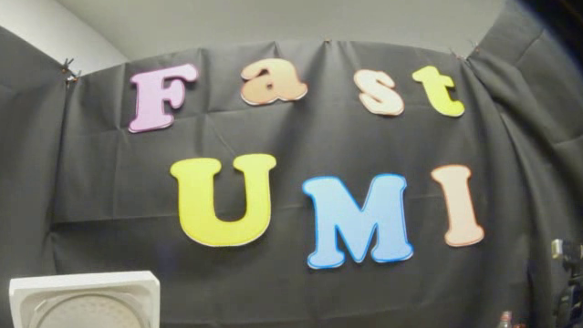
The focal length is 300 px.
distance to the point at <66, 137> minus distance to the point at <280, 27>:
-66.5 inches
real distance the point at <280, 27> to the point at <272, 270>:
105.1 inches
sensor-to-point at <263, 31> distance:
107.2 inches
